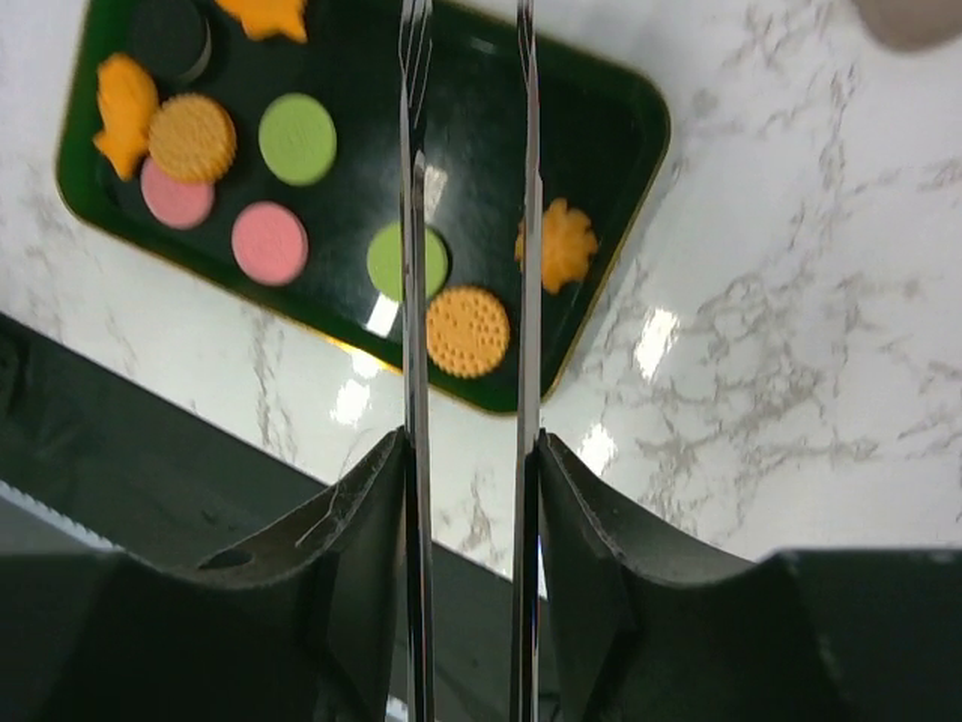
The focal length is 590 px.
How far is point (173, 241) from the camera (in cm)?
34.9
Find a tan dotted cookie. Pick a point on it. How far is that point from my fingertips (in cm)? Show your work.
Where the fingertips would meet: pixel (470, 444), depth ≈ 14.9 cm
Tan dotted cookie: pixel (469, 330), depth ≈ 31.4 cm
Forward = object depth - fingertip depth = 31.4 - 14.9 = 16.5 cm
Right of the fingertips ≈ -0.3 cm
Down from the fingertips ≈ -3.8 cm
Total distance = √(forward² + right² + down²) = √(16.5² + (-0.3)² + (-3.8)²) = 16.9 cm
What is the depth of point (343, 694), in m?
0.07
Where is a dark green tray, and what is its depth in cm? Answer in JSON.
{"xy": [603, 113], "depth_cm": 29.1}
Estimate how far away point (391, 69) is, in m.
0.31
